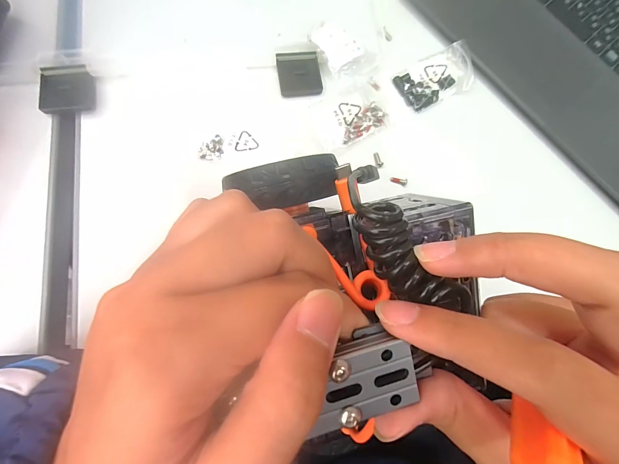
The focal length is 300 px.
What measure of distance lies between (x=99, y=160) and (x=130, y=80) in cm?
7.5

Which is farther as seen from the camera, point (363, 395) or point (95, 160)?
point (95, 160)

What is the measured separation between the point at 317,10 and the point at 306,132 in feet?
0.441

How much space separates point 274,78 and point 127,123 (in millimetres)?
132

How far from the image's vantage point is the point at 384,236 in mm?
103

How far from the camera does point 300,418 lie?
0.223 ft

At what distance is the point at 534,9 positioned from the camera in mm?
296

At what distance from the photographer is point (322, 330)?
3.16 inches

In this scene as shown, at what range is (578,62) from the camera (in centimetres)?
28.7

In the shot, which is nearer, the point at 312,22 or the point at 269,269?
the point at 269,269

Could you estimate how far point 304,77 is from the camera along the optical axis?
0.269 metres

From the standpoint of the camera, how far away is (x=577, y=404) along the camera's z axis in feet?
0.243

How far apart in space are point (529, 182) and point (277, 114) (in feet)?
0.776

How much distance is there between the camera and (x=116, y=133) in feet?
0.823

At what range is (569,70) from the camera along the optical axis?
0.932 feet

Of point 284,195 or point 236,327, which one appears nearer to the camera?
point 236,327

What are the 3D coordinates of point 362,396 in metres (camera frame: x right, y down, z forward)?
(0.017, 0.052, 0.095)

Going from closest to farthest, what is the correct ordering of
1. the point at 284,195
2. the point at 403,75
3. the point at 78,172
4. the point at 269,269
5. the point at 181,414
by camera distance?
the point at 181,414 → the point at 269,269 → the point at 284,195 → the point at 78,172 → the point at 403,75

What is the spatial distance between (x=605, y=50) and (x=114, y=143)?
1.532 ft

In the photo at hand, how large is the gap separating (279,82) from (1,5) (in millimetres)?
222

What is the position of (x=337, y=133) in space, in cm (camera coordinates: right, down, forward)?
(2.4, -8.4, 25.4)

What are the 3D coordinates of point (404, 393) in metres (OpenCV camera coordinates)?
(0.031, 0.053, 0.098)

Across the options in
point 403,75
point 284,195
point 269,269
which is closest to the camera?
point 269,269
